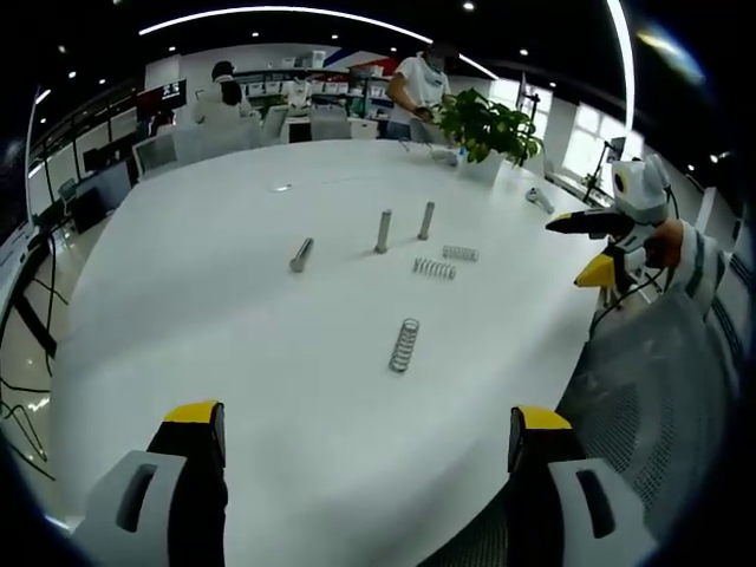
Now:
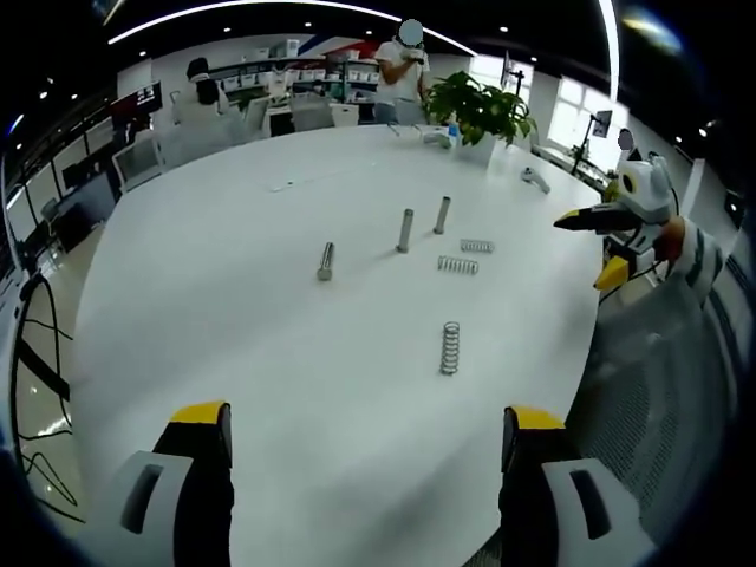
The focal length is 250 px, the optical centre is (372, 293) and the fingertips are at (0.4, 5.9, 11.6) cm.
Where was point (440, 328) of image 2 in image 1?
[398, 325]
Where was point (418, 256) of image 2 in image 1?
[395, 258]
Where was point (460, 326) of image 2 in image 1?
[420, 325]
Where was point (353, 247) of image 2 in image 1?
[334, 244]
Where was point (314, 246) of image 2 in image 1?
[295, 240]
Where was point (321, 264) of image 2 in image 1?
[296, 256]
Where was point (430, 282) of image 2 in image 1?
[402, 283]
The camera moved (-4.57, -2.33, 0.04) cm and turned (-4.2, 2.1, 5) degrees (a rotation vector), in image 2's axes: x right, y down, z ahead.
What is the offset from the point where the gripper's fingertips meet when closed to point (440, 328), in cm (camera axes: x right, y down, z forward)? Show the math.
In image 1: (398, 325)
Lens distortion: small
Corrected for the turn = (398, 325) rotated by (4.2, -2.1, -5) degrees = (391, 304)
Parallax in x = 391 − 440 = -49 px
Pixels from centre = 391 − 372 = 19 px
Depth = (focal length × move right − pixels from centre × move ahead) / parallax = (250 × (-4.57) − 19 × 0.04) / (-49) = (-1142.5 − 0.76) / (-49) = -1143.26 / (-49) = 23.3 cm
Right of the camera ≈ 6.5 cm
Down from the camera ≈ 3.4 cm
Offset = (right, down, depth) − fingertips = (6.5, 3.4, 23.3) − (0.4, 5.9, 11.6) = (6.1, -2.5, 11.7) cm
If I closed now, would that point be between the fingertips? no
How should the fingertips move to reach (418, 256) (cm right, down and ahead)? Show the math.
In image 1: (395, 258)
Lens distortion: small
Corrected for the turn = (395, 258) rotated by (4.2, -2.1, -5) degrees = (382, 238)
Parallax in x = 382 − 418 = -36 px
Pixels from centre = 382 − 372 = 10 px
Depth = (focal length × move right − pixels from centre × move ahead) / parallax = (250 × (-4.57) − 10 × 0.04) / (-36) = (-1142.5 − 0.4) / (-36) = -1142.9 / (-36) = 31.7 cm
Right of the camera ≈ 6.0 cm
Down from the camera ≈ -4.7 cm
Offset = (right, down, depth) − fingertips = (6.0, -4.7, 31.7) − (0.4, 5.9, 11.6) = (5.6, -10.6, 20.1) cm
If I closed now, would that point be between the fingertips? no
